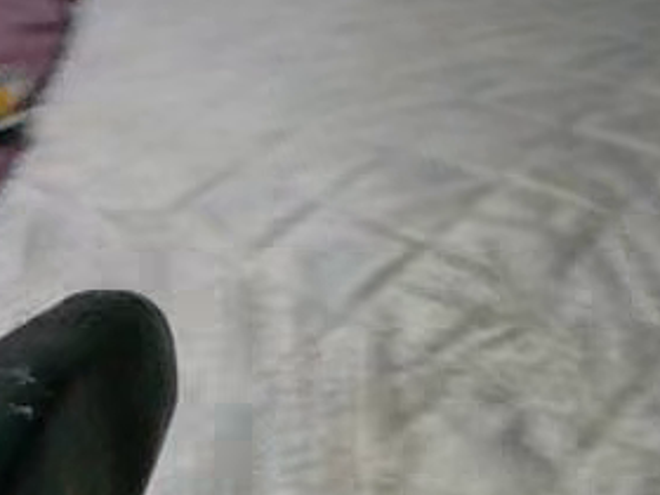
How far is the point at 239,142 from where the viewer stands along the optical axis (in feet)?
2.66

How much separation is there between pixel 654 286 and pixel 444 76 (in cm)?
33.0

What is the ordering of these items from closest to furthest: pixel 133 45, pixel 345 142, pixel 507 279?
pixel 507 279
pixel 345 142
pixel 133 45

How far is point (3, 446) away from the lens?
2.76 inches

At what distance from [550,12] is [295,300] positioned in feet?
1.57

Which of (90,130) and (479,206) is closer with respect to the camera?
(479,206)

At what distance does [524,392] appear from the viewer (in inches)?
21.59

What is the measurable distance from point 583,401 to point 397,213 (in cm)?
22.4

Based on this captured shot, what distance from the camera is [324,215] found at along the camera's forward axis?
0.71 m

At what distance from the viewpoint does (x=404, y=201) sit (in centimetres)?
71.8

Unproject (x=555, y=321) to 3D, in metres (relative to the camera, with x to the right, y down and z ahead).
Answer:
(0.142, 0.047, 0.593)

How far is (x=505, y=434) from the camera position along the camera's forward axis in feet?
1.72

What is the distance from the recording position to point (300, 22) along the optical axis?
0.99 meters

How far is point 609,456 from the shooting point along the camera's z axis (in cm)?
50.2

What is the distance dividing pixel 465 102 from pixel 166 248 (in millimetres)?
293

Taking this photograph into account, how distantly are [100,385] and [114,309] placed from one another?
0.01 meters

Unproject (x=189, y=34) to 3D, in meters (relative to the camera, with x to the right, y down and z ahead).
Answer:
(-0.139, -0.214, 0.992)

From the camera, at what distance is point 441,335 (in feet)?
1.95

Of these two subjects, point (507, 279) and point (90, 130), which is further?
point (90, 130)

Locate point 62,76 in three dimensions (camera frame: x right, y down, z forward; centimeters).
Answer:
(-25.3, -16.2, 94.7)

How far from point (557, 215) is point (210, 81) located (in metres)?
0.38

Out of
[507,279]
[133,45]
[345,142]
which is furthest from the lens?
[133,45]
